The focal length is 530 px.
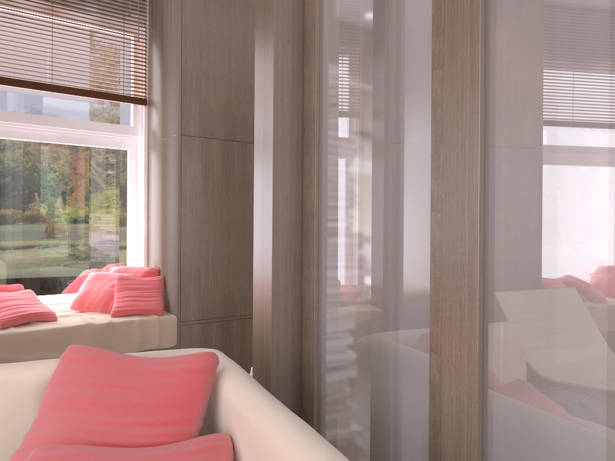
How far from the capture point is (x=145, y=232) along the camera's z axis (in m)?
4.21

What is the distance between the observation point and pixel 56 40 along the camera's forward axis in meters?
3.80

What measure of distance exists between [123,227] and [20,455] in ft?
10.0

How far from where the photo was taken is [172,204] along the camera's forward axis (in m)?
3.81

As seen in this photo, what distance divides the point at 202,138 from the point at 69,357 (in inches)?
99.9

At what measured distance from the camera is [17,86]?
12.0 ft

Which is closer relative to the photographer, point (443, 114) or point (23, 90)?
point (443, 114)

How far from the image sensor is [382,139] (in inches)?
52.8

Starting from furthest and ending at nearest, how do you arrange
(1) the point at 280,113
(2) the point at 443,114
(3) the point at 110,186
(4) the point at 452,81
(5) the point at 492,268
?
(3) the point at 110,186 > (1) the point at 280,113 > (2) the point at 443,114 > (4) the point at 452,81 > (5) the point at 492,268

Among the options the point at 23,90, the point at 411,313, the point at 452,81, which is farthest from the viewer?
the point at 23,90

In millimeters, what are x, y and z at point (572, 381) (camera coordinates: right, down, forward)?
(386, 220, 777)

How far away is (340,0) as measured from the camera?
1.56 meters

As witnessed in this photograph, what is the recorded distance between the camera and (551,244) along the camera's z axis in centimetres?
81

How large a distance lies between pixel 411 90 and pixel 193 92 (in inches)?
112

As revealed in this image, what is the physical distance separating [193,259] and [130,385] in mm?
2420

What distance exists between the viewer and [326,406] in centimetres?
164

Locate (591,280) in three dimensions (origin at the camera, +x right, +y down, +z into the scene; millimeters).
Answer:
(399, 70, 748)

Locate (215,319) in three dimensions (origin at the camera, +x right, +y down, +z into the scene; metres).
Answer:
(-0.67, 0.66, 3.91)

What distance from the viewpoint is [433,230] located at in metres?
1.13

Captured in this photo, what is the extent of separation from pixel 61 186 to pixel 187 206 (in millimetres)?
1002

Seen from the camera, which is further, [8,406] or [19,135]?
[19,135]

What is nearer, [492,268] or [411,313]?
[492,268]

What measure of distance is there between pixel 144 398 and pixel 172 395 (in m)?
0.07
